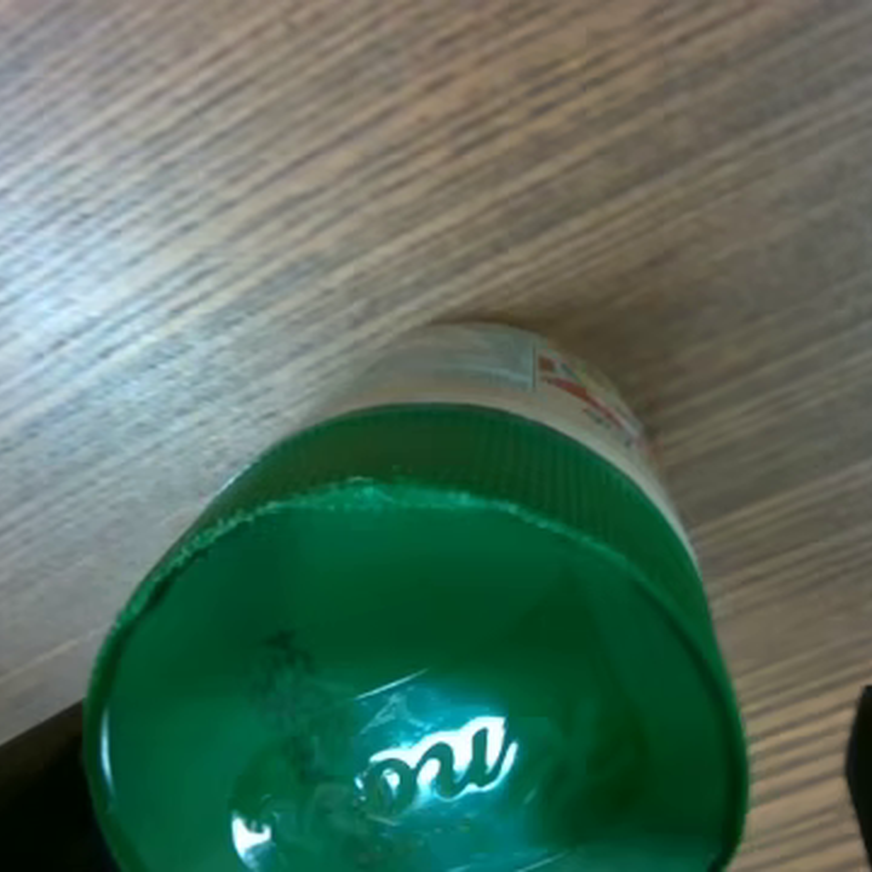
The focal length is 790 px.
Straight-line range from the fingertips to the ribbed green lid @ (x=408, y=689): 2.6cm.
